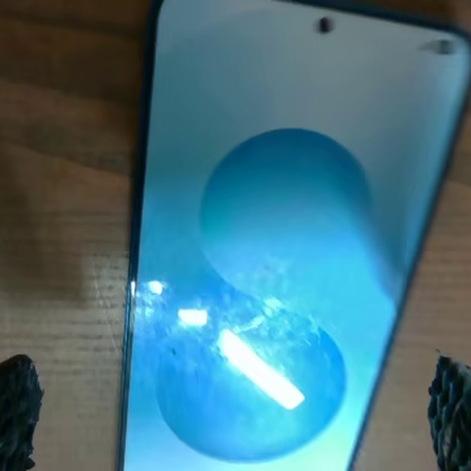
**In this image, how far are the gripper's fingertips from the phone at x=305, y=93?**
7.1 cm

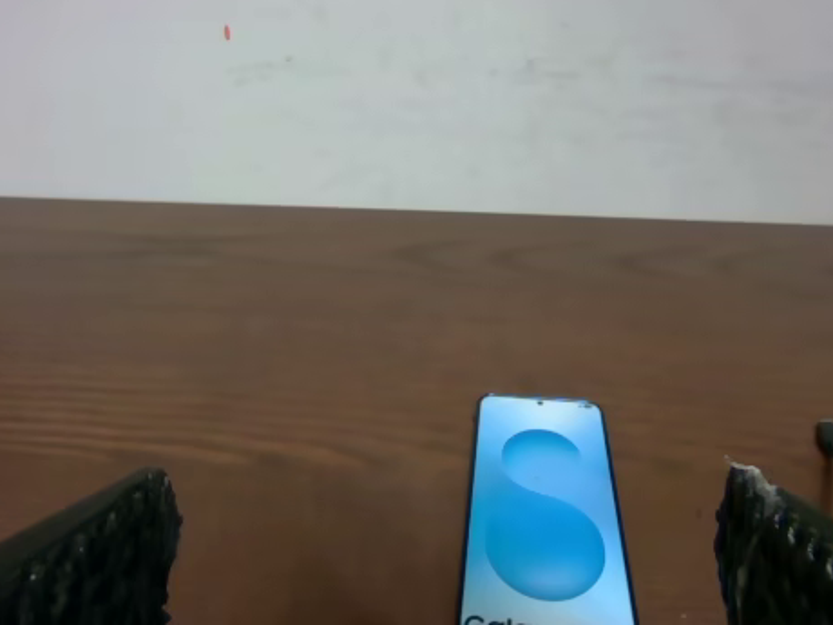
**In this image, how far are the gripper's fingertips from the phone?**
19.4 cm

